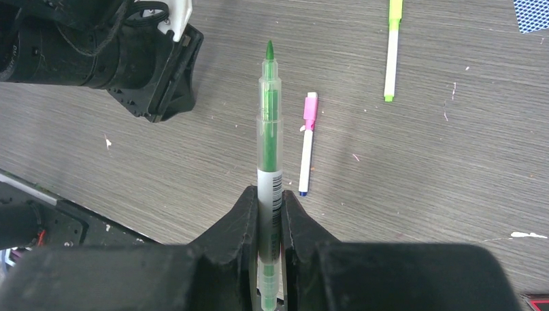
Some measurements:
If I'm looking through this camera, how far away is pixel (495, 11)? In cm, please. Its depth is about 28.2 centimetres.
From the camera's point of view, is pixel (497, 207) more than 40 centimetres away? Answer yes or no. No.
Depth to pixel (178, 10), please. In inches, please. I'd estimate 9.9 inches.
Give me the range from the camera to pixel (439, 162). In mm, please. Roughly 288 millimetres.
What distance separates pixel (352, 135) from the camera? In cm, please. Roughly 31.5 centimetres from the viewpoint.
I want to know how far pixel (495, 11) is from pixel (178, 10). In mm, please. About 296 millimetres, straight-line.
